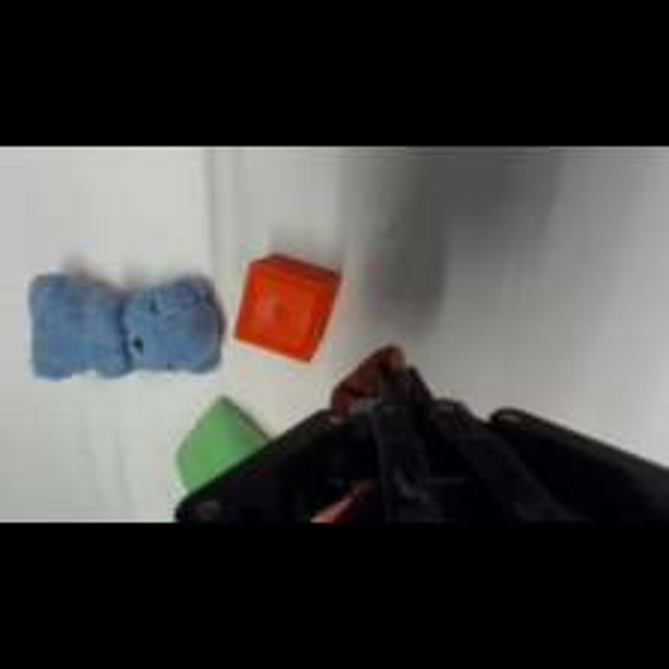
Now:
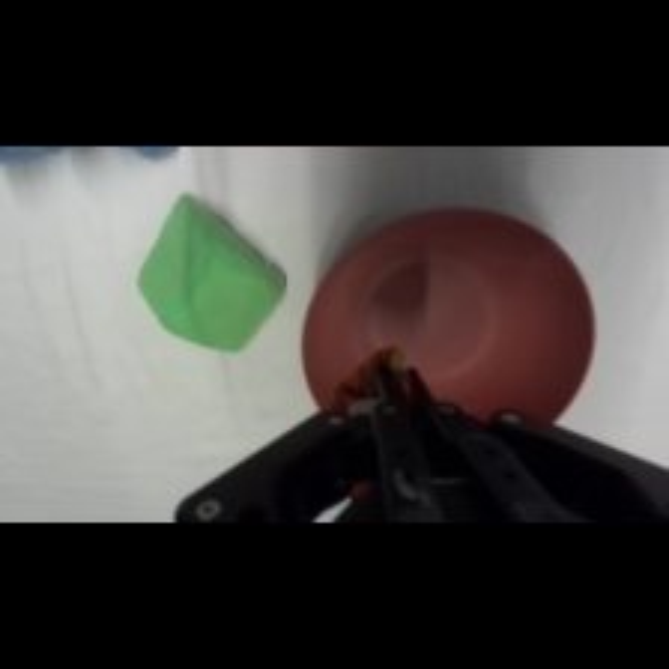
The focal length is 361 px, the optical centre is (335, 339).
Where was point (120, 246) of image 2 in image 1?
[164, 423]
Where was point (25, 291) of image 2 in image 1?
[80, 442]
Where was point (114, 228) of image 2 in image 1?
[161, 410]
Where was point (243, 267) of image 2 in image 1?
hidden
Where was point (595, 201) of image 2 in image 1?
hidden
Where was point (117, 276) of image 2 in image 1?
[158, 443]
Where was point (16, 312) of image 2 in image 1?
[70, 456]
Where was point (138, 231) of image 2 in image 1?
[181, 415]
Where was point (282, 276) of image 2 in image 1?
hidden
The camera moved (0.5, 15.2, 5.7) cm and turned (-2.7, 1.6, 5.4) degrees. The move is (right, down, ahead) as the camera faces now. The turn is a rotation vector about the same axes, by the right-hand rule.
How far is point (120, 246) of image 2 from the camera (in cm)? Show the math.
Match in image 1: (164, 423)
Lens distortion: small
With the camera's turn undone = (164, 423) rotated by (2.7, -1.6, -5.4) degrees = (161, 422)
Shift in y = 422 - 246 = 176 px
Pixels from centre = 422 - 339 = 83 px
Depth = (focal length × move down - pixels from centre × move ahead) / shift = (361 × 15.2 - 83 × 5.7) / 176 = (5487.2 - 473.1) / 176 = 5014.1 / 176 = 28.5 cm
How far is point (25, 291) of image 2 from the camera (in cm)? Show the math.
Match in image 1: (80, 442)
Lens distortion: small
With the camera's turn undone = (80, 442) rotated by (2.7, -1.6, -5.4) degrees = (78, 450)
Shift in y = 450 - 291 = 159 px
Pixels from centre = 450 - 339 = 111 px
Depth = (focal length × move down - pixels from centre × move ahead) / shift = (361 × 15.2 - 111 × 5.7) / 159 = (5487.2 - 632.7) / 159 = 4854.5 / 159 = 30.5 cm
